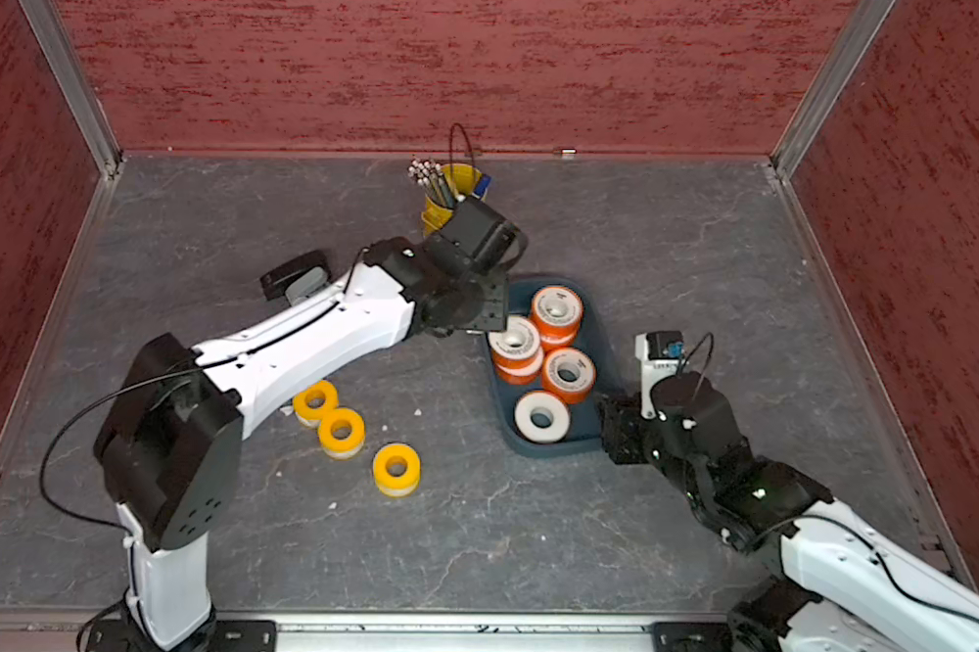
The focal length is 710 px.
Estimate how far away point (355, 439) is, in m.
0.897
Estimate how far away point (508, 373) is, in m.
0.946
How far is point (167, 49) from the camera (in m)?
1.106
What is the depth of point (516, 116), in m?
1.202
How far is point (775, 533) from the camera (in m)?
0.572
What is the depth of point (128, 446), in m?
0.494
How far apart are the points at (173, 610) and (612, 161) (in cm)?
95.8
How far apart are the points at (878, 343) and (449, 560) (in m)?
0.705
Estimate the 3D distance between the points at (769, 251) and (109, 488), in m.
1.001
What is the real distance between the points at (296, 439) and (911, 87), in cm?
95.0
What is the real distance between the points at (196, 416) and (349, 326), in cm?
13.8
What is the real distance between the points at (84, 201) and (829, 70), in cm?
122.9
